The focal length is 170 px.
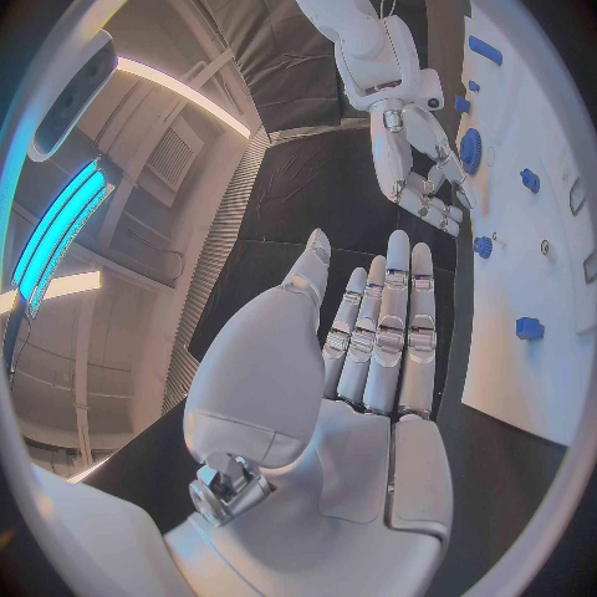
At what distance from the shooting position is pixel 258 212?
1138 millimetres

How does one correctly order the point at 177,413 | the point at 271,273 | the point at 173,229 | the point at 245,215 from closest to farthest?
the point at 177,413 → the point at 271,273 → the point at 245,215 → the point at 173,229

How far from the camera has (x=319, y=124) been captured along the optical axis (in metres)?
0.977

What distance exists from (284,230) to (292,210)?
0.116m

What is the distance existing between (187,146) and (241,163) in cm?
93.3

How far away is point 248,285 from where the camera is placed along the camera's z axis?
3.303 ft

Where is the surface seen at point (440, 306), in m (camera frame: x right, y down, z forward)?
(0.557, 0.024, 0.537)

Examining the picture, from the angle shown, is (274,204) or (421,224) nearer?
(421,224)

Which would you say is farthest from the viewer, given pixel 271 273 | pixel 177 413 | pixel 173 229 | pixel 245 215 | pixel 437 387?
pixel 173 229

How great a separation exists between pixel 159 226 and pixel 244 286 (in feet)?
5.199

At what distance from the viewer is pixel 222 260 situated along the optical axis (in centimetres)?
123.2

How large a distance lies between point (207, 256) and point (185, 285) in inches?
14.83

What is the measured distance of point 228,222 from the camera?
51.75 inches

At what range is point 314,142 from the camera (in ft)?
3.386

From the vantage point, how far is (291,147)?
1.132m

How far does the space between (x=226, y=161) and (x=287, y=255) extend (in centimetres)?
160.9

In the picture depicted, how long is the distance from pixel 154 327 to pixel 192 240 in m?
0.878

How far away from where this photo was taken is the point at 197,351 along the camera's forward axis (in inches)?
41.05

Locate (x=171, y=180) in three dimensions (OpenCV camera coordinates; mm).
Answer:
(-1567, -1142, 1503)

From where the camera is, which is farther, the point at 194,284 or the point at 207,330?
the point at 194,284

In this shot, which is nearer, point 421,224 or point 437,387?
point 437,387

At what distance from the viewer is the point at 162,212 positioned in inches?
60.79

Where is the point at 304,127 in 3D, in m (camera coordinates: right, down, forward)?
(0.027, -1.137, 1.130)
